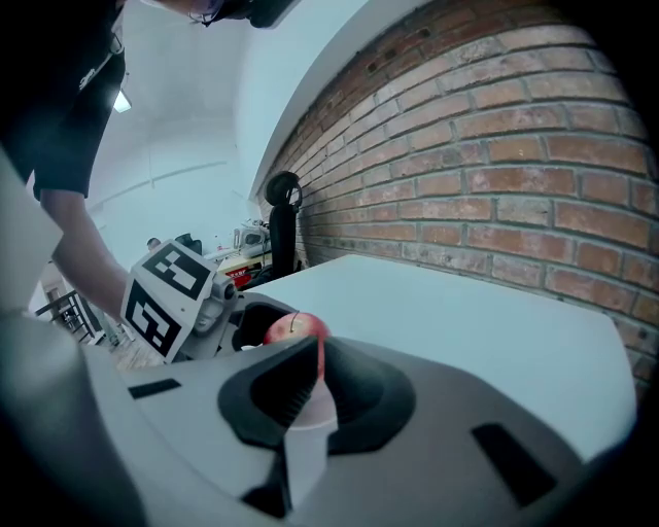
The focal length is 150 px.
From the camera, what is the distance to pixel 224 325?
0.438ft

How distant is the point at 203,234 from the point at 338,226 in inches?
85.32

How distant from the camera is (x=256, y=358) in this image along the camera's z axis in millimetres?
72

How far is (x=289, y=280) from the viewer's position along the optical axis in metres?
0.51

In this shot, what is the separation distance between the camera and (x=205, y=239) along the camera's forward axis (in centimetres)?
191.1

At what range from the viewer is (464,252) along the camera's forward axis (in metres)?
0.29

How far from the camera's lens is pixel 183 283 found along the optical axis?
10.0cm

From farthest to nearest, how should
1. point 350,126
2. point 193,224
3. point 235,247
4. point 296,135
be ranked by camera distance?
point 193,224 > point 235,247 > point 296,135 > point 350,126

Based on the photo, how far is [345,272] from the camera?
0.49 meters

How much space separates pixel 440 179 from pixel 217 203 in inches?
100.07

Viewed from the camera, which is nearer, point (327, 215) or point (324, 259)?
point (327, 215)

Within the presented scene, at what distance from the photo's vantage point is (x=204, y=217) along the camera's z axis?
1862mm

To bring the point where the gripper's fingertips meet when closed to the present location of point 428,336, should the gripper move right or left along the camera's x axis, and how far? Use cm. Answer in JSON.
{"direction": "right", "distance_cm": 16.3}

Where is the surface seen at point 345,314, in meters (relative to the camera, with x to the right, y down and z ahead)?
(0.041, 0.102, 0.298)

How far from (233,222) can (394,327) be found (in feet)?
8.09

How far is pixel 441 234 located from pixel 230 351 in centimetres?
45.2

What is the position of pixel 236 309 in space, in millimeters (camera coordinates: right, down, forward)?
(-103, 54, 164)

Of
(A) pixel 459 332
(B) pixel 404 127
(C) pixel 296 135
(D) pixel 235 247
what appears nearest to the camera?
(A) pixel 459 332

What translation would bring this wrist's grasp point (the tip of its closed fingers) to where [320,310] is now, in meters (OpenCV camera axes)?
(-0.002, 0.049, 0.220)

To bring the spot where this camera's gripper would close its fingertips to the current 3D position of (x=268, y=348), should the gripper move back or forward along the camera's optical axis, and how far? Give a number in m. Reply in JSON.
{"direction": "back", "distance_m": 0.019}

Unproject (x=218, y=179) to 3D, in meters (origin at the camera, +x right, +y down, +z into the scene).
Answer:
(-1.552, -1.224, 1.878)

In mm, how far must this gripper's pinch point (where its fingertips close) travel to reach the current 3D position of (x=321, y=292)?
290

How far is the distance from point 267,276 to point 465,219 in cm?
81.3

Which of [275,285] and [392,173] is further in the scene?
[275,285]

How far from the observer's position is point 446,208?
0.980 feet

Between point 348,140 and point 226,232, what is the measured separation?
7.225 feet

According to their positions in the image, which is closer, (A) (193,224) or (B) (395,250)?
(B) (395,250)
